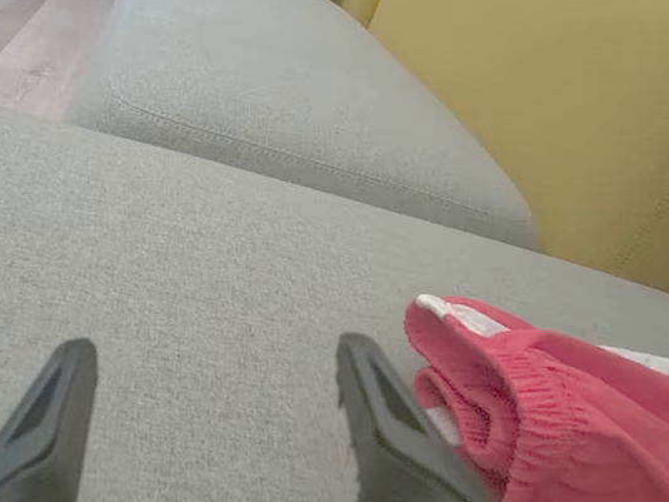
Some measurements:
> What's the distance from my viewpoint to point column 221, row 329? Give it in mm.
271
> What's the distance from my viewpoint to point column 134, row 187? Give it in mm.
359
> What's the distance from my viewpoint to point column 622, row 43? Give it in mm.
826
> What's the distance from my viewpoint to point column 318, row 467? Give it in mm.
230
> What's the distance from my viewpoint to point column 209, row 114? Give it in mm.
623
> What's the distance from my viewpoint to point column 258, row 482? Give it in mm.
212
